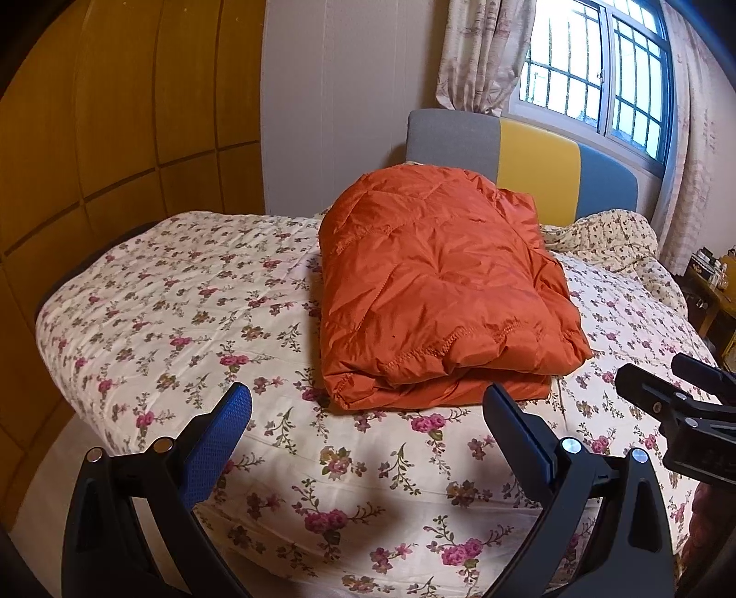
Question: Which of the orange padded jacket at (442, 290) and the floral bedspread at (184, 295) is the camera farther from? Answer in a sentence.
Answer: Of the orange padded jacket at (442, 290) and the floral bedspread at (184, 295), the camera is farther from the floral bedspread.

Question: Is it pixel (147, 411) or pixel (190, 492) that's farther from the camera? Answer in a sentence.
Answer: Between pixel (190, 492) and pixel (147, 411), the one that lies farther from the camera is pixel (147, 411).

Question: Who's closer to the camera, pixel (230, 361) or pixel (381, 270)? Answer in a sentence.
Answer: Weighing pixel (230, 361) against pixel (381, 270) for camera distance, the nearer is pixel (381, 270).

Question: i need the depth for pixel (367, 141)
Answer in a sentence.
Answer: Along the camera's viewing axis, pixel (367, 141) is 130.9 centimetres out.

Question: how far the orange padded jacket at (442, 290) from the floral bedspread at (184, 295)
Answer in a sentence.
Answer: A string stretched from the orange padded jacket at (442, 290) to the floral bedspread at (184, 295) would measure 37.6 centimetres.

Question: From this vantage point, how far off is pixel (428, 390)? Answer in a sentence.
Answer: The estimated depth of pixel (428, 390) from the camera is 21.6 centimetres.

